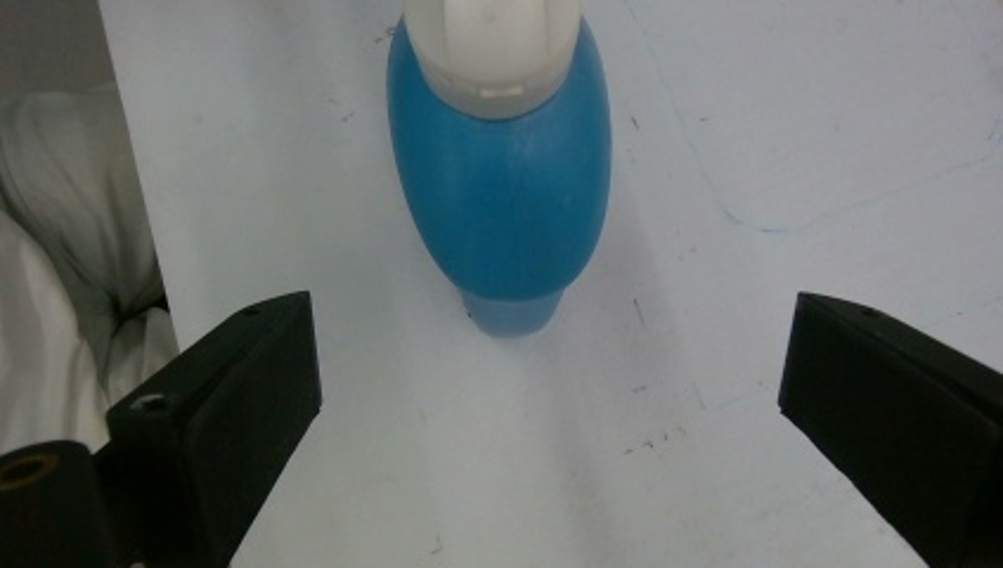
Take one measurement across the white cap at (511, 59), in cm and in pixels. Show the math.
Physical size ≈ 2.8 cm
Edges: (419, 59), (571, 59)
Size in pixels = 571 - 419 = 152 px
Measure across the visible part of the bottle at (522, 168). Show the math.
Physical size ≈ 4.9 cm
Edges: (398, 168), (609, 168)
Size in pixels = 609 - 398 = 211 px
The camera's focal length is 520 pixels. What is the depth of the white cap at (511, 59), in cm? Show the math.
Depth = focal length * physical size / size in pixels = 520 * 2.8 / 152 = 9.6 cm
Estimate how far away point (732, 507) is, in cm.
25.3
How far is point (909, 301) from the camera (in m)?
0.268
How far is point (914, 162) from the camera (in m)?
0.281
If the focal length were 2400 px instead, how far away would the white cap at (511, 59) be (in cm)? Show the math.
Depth = focal length * physical size / size in pixels = 2400 * 2.8 / 152 = 44.2 cm
